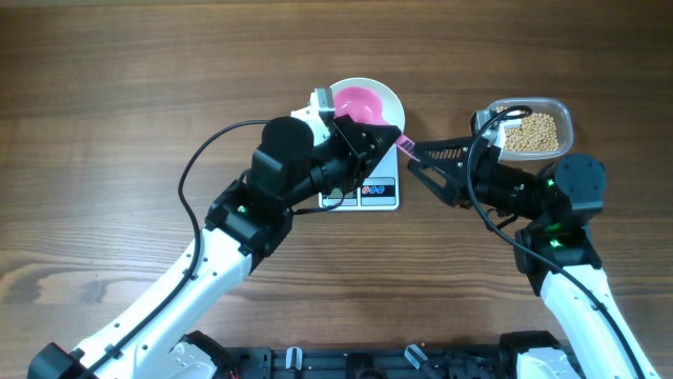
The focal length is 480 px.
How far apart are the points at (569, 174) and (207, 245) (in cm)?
40.2
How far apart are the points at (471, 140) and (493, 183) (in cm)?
6.4
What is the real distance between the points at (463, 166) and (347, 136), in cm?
14.8
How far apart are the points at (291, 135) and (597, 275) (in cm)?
37.9
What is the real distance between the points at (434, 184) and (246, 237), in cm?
29.0
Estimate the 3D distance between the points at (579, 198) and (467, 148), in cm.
14.0
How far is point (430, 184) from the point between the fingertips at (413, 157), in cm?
5.3
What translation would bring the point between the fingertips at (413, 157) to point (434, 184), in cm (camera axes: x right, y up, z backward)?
3.4, -3.7, -2.6
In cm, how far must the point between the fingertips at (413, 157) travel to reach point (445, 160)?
6.1
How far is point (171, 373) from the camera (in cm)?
58.2
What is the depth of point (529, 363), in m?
0.647
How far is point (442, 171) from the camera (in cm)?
59.5
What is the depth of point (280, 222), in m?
0.541
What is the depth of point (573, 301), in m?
0.524
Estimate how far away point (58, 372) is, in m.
0.399
